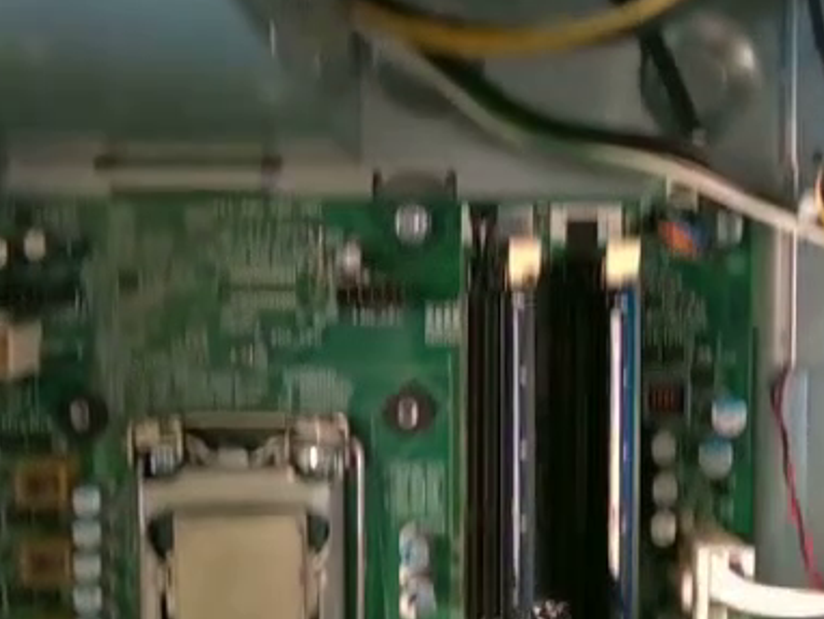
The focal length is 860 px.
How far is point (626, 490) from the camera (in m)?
0.179
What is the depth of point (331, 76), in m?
0.153
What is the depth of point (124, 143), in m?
0.180
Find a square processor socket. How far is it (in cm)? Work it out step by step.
Position in the image: (236, 568)
Endpoints: (169, 587), (307, 587)
Span in the image = 307 − 169 = 138 px
True span ≈ 3.2 cm
Distance from the camera = focal length × true span ÷ span in the image = 860 × 3.2 ÷ 138 = 19.9 cm
